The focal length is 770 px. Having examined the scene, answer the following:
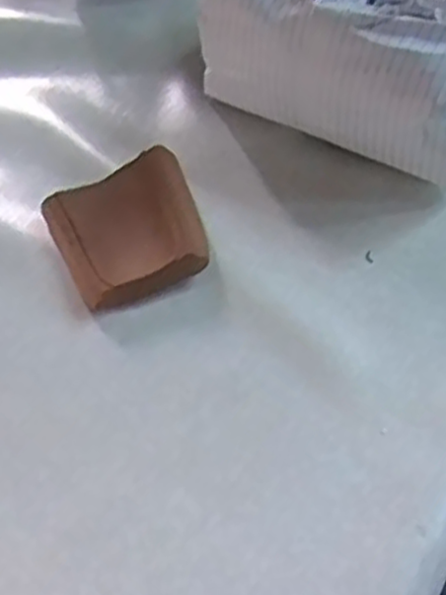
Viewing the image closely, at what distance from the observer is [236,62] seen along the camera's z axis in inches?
19.28

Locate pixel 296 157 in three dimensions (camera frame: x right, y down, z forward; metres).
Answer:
(0.050, -0.094, 0.514)

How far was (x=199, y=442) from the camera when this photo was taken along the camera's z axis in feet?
1.37

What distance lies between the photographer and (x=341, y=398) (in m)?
0.42

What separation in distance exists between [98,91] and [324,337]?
0.830ft

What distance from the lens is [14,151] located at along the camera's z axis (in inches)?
21.25

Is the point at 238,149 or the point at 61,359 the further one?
the point at 238,149

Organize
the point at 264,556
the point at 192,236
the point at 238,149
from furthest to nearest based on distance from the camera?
the point at 238,149 > the point at 192,236 > the point at 264,556

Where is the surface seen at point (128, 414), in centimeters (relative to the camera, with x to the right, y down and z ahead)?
(-5.2, 6.6, 43.3)

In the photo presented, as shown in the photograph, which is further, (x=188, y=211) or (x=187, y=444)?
(x=188, y=211)

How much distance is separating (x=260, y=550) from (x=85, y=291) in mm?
184

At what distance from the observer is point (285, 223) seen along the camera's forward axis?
0.49 m

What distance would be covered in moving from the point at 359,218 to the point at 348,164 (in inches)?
1.68

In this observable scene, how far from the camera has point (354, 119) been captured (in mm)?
464

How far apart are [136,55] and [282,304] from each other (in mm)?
232

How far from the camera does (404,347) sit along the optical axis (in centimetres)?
43.5

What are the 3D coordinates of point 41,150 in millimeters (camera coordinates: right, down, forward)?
(-123, -100, 539)

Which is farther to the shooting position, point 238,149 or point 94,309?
point 238,149

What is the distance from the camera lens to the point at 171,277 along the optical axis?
18.00 inches

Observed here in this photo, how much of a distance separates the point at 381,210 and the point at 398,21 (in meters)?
0.11

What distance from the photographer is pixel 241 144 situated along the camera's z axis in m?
0.53

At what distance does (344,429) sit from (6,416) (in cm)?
19.2

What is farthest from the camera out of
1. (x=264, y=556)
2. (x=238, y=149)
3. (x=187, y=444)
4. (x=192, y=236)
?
(x=238, y=149)
